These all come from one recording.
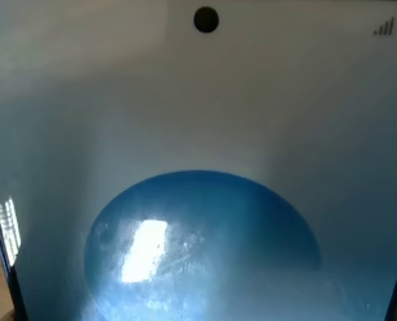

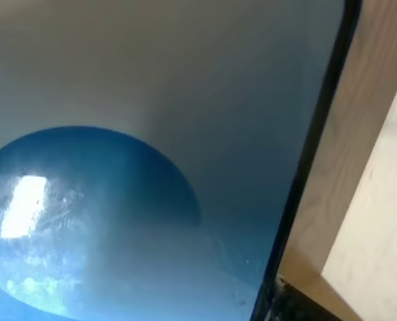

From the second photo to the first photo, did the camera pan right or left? left
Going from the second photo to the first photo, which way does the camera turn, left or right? left
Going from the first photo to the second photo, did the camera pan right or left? right
